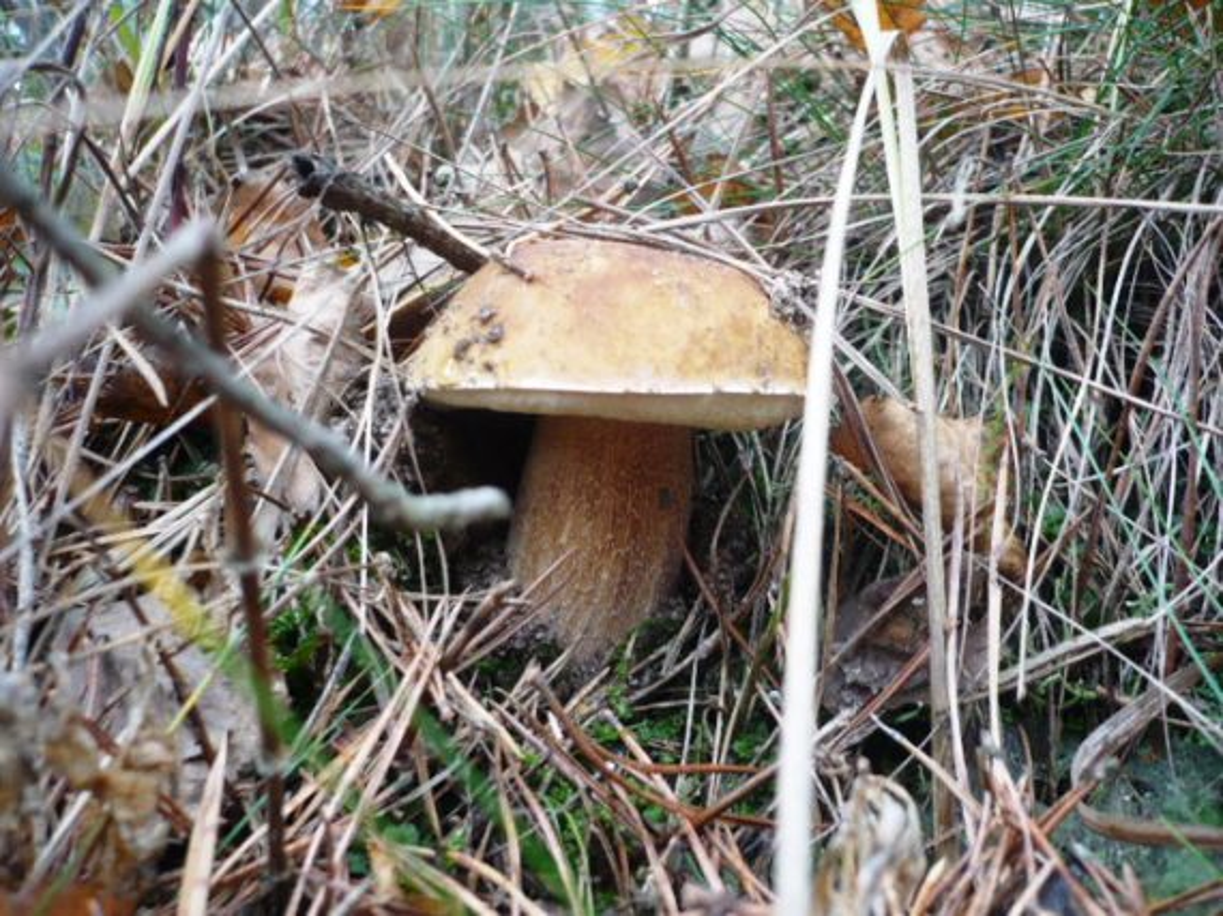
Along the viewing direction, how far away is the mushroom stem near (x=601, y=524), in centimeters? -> approx. 36.5 cm
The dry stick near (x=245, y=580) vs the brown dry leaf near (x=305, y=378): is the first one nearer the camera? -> yes
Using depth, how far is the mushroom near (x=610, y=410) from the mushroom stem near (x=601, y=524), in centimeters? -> approx. 5.6 cm
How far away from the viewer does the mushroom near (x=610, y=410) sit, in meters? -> approx. 0.315 m
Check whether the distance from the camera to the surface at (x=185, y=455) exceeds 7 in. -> yes
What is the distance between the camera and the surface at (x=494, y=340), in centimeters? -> approx. 31.5 cm
